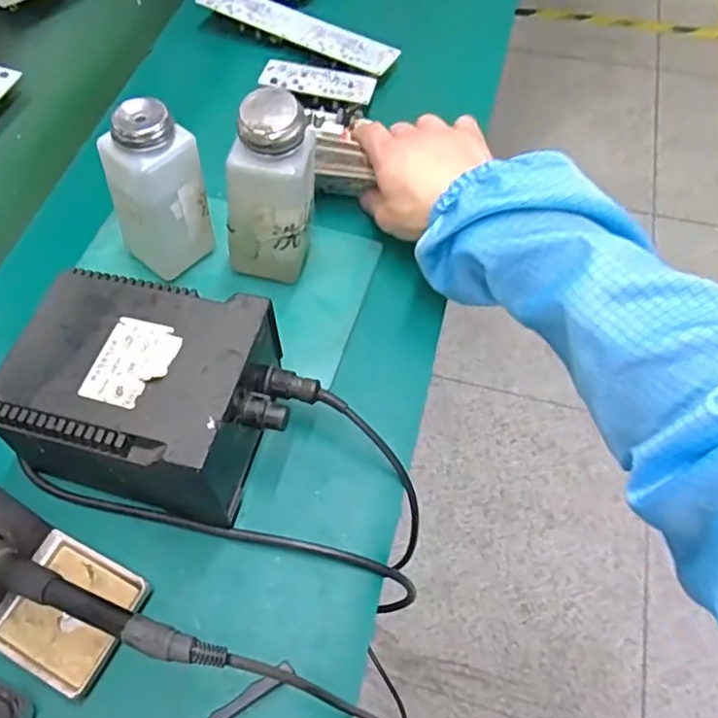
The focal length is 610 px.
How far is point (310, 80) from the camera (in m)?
0.56
